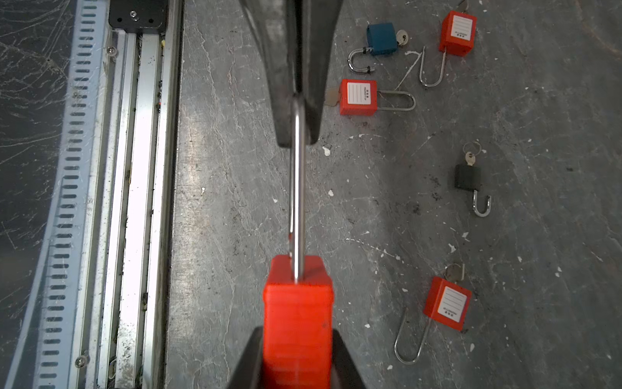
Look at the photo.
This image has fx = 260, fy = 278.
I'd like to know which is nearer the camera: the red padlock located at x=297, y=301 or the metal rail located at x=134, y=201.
red padlock
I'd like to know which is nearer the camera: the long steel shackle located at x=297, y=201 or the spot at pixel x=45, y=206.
long steel shackle located at x=297, y=201
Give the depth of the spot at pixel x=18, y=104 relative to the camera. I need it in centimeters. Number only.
30.1
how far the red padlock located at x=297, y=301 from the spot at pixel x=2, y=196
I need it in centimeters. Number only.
41.9
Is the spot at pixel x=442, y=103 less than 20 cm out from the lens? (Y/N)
N.
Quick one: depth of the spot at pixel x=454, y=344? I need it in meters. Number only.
0.329
